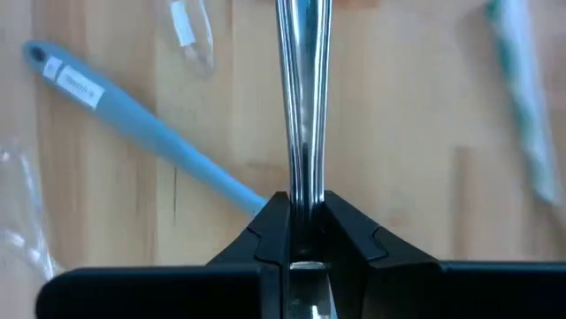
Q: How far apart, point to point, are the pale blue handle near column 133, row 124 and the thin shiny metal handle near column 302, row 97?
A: roughly 116 millimetres
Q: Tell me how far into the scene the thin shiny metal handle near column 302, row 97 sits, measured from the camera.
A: About 95 millimetres.
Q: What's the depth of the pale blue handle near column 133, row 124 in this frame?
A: About 165 millimetres from the camera.
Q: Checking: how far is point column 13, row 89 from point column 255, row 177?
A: approx 161 millimetres
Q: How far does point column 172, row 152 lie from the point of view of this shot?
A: Somewhere near 166 millimetres.
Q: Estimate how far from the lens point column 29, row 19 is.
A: It's about 178 millimetres away.
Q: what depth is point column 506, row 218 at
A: Close to 173 millimetres.
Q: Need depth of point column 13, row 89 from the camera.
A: About 179 millimetres.
